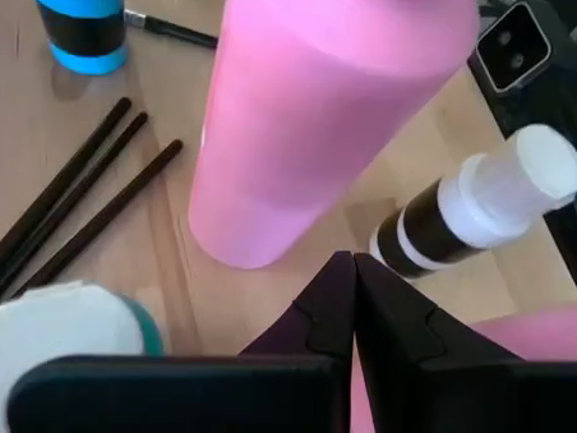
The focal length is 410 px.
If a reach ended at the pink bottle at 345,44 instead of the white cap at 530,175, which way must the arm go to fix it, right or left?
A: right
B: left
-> A: right
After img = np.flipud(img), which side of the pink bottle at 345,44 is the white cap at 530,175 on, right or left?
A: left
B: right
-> B: right
